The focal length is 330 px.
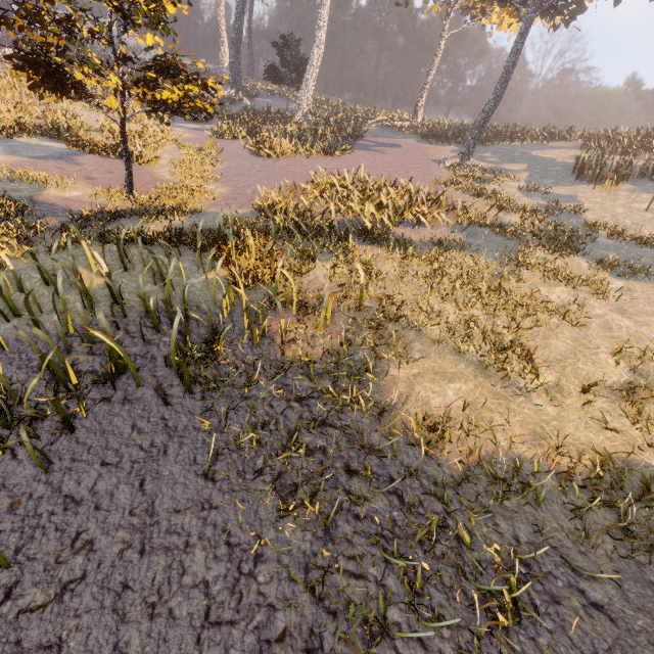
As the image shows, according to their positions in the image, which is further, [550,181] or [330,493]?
[550,181]

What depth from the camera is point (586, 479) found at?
402 centimetres

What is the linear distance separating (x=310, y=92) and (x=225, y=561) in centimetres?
3678

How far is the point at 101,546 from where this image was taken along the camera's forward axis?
321cm

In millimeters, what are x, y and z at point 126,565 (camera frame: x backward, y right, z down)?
(-3104, -1906, 2265)

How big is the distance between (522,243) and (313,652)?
11137mm

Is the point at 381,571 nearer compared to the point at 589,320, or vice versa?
the point at 381,571

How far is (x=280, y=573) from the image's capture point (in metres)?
3.14

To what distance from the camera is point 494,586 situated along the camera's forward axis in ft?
10.4

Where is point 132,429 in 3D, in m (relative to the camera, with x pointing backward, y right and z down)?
(-4.26, -2.54, 1.34)

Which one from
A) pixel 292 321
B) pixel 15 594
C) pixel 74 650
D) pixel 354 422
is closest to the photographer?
pixel 74 650

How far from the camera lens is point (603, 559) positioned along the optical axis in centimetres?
339

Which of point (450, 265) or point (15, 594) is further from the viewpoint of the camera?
point (450, 265)

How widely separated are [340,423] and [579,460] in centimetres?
293

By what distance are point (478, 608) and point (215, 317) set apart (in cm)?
561

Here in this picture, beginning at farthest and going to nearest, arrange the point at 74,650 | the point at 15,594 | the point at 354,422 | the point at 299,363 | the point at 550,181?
the point at 550,181
the point at 299,363
the point at 354,422
the point at 15,594
the point at 74,650

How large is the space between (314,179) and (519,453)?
1280cm

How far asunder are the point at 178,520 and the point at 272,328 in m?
3.46

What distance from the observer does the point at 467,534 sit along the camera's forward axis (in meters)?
3.28

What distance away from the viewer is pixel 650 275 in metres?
8.77

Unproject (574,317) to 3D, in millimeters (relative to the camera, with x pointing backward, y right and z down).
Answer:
(-7125, 5399, -212)

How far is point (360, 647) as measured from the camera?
8.51ft

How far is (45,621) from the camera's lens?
9.04 feet
